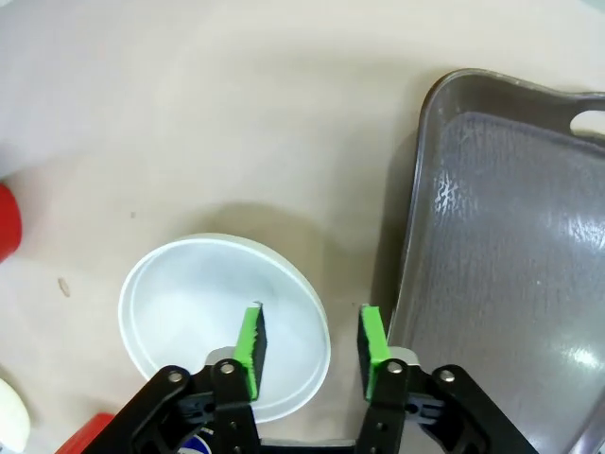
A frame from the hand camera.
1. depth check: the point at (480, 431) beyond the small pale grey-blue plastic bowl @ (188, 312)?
no
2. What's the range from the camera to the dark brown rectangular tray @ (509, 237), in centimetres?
Roughly 18.0 cm.
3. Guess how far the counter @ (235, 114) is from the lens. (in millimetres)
Looks like 177 mm.
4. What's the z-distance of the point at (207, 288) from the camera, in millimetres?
I'd say 193 mm.
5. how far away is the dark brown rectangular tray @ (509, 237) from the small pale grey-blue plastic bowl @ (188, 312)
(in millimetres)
The distance is about 199 mm.
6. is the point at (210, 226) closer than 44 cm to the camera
yes
